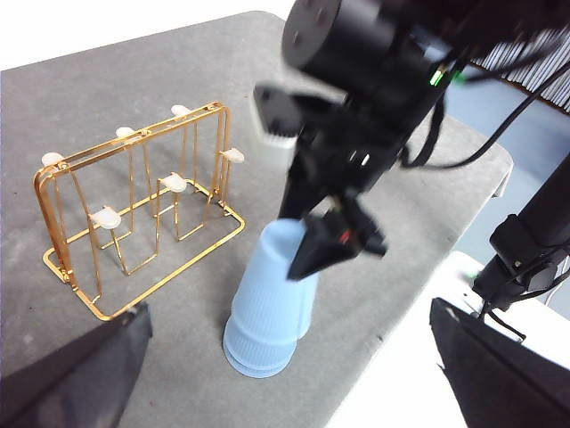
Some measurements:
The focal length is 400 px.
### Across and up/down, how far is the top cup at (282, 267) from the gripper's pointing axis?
left 0.009 m and down 0.092 m

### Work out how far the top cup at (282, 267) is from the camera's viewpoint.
0.345 m

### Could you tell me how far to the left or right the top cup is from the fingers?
left 0.009 m

